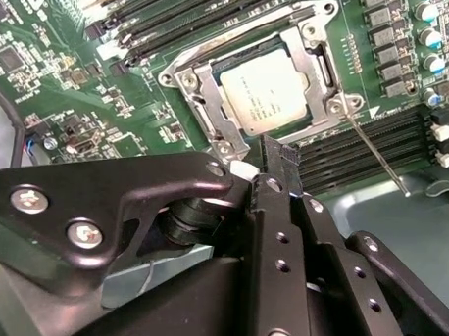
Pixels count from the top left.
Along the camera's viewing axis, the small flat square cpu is 8.5 in out.
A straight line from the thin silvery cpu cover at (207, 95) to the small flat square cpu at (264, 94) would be 1.2 in long.
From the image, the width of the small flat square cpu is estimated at 1.6 in.
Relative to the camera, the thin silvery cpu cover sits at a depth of 8.5 in.
